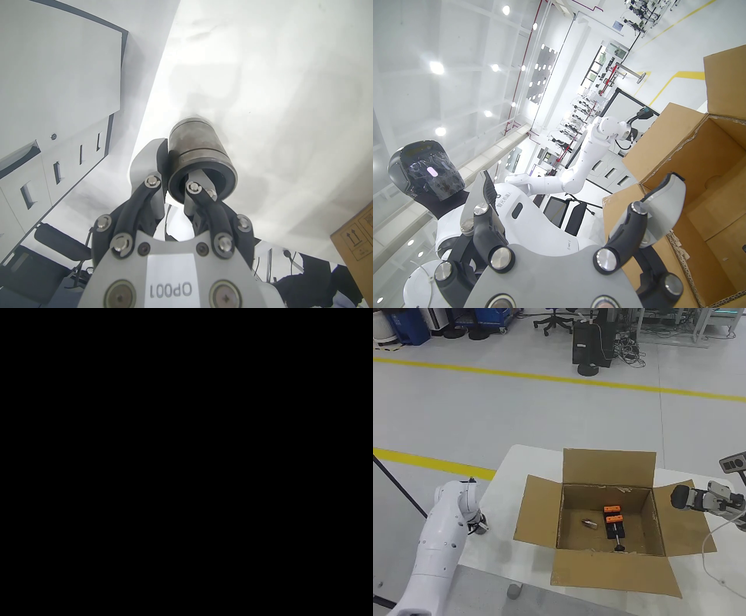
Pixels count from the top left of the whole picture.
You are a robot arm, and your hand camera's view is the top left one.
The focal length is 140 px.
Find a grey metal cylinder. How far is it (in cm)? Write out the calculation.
Pixel: (198, 152)
Edges: (167, 162), (228, 157)
Span in pixels = √((228 - 167)² + (162 - 157)²) = 61 px
True span ≈ 4.8 cm
Depth = focal length · true span / span in pixels = 140 · 4.8 / 61 = 11.0 cm
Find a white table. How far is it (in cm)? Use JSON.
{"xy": [262, 72], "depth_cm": 12.7}
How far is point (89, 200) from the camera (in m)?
1.345
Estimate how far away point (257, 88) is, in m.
0.134
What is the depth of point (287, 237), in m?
0.237
